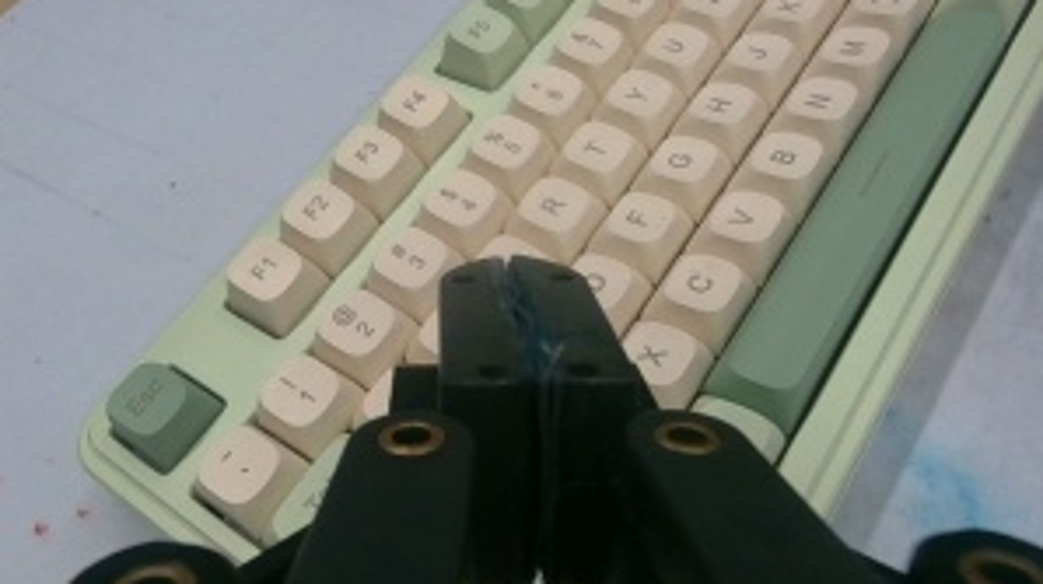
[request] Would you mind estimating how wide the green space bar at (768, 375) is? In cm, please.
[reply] 1.7 centimeters
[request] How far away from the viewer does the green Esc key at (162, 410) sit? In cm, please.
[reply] 15.6 centimeters
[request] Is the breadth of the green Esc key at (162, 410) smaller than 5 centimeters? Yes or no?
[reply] Yes
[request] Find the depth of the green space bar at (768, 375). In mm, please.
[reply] 140 millimeters
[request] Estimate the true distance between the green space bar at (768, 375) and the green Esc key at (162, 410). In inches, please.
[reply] 4.7 inches
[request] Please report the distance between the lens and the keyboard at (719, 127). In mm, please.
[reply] 171 millimeters
